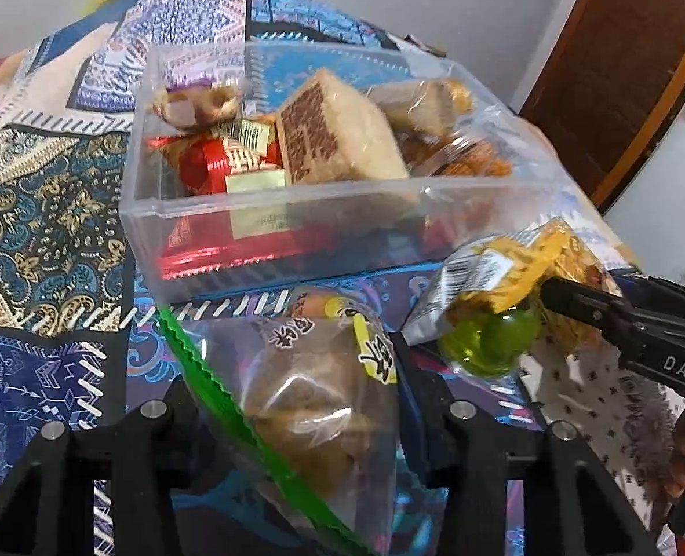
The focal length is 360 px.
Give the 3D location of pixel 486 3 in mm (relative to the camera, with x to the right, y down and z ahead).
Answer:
(738, -1290, 1237)

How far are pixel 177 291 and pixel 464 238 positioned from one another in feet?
0.54

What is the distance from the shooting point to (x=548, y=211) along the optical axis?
282 mm

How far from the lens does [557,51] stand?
4.784 feet

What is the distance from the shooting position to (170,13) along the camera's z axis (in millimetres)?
295

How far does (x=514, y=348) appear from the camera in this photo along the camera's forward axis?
0.16 m

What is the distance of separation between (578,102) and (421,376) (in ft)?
6.88

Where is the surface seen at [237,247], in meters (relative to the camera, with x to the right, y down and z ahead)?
(-0.043, -0.013, 0.143)

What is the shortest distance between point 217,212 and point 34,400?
13.1 cm

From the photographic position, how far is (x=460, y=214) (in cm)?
18.0

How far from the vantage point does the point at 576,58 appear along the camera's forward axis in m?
1.36

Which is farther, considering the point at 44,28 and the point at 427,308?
the point at 44,28

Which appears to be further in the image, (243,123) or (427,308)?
(243,123)

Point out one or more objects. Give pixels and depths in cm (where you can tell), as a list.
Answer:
- clear plastic bin (285,212)
- yellow crumpled snack bag (512,270): 13.0 cm
- brown wooden door (645,44)
- bed (8,201): 16.1 cm

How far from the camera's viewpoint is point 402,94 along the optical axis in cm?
18.3

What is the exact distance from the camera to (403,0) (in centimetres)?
114.4

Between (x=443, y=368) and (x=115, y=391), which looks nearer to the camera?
(x=115, y=391)

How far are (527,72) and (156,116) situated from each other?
2298mm
